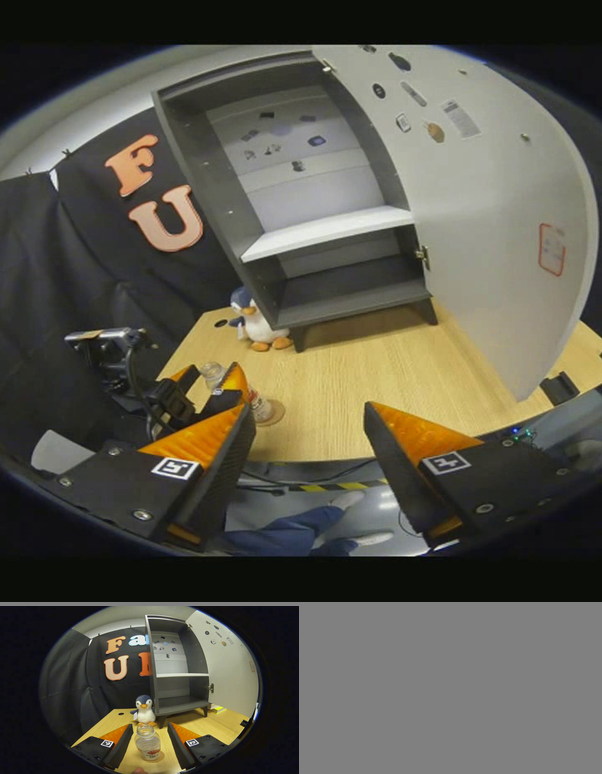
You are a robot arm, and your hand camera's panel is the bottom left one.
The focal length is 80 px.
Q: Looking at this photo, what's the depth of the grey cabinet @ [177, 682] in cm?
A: Around 60.8 cm
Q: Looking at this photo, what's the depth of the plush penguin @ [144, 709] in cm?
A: Around 43.9 cm
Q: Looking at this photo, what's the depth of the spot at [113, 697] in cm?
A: Around 83.0 cm
